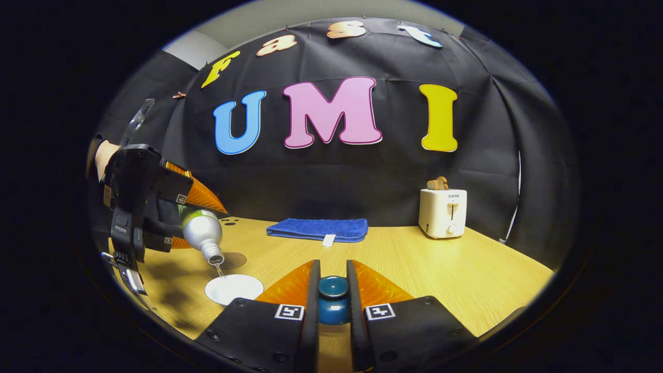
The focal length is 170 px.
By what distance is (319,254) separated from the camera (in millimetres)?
410

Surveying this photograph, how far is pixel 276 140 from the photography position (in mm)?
680

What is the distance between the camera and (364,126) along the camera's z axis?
56.9 cm

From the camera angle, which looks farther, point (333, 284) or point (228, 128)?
point (228, 128)

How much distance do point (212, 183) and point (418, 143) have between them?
1.091 m

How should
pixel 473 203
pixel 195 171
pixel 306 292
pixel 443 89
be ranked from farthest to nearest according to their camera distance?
pixel 195 171, pixel 473 203, pixel 443 89, pixel 306 292

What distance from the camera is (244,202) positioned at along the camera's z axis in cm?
80.2

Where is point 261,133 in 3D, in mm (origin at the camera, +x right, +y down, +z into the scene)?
(-333, -304, 688)

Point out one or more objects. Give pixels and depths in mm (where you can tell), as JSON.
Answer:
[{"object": "lid", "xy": [333, 298], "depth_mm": 88}, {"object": "bottle", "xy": [201, 233], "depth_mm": 188}, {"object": "cup", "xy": [234, 288]}, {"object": "black cloth wall", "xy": [336, 181], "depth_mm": 666}]

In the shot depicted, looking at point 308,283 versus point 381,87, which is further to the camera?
point 381,87

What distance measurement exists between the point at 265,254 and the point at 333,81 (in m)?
0.754

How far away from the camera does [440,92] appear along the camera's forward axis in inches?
17.18

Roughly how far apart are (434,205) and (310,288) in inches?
17.88

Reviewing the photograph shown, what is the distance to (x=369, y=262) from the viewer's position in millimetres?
347

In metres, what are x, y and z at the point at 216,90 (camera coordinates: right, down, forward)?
(-0.744, -0.725, 0.669)

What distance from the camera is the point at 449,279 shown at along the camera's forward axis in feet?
0.682

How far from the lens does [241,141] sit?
0.714 meters

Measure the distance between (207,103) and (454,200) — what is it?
1373 millimetres
